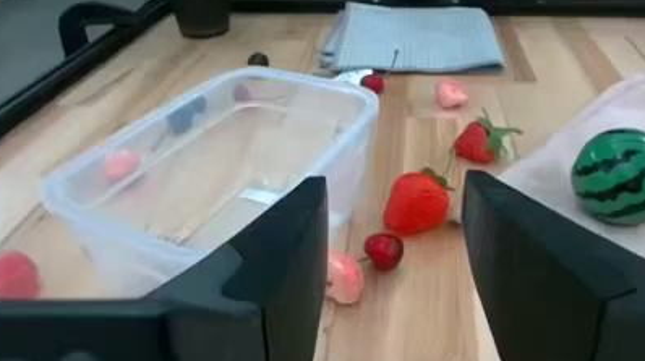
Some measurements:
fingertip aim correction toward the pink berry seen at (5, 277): Left by 0.198 meters, down by 0.133 meters
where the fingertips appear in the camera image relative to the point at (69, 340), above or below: Above
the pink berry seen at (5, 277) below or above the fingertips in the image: Below
